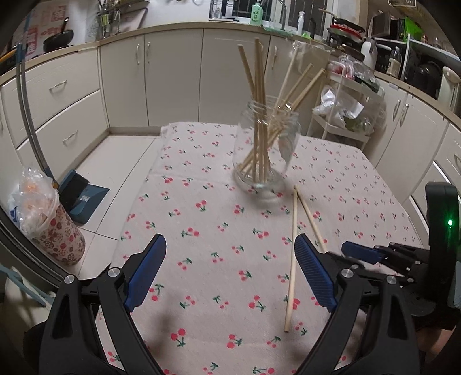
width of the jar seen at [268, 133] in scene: 8.0 cm.
